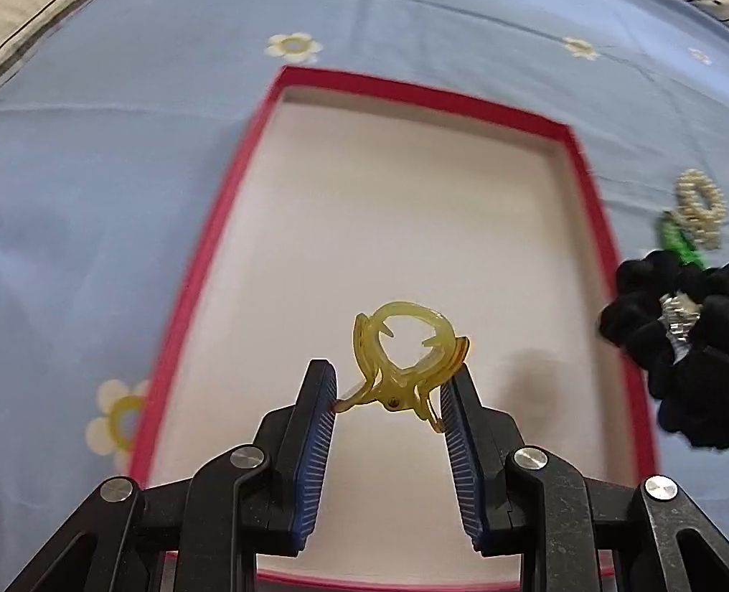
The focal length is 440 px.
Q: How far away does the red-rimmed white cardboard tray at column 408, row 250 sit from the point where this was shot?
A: About 0.236 m
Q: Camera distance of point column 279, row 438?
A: About 0.092 m
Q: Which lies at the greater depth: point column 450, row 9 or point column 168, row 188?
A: Point column 450, row 9
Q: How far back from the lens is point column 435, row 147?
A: About 0.282 m
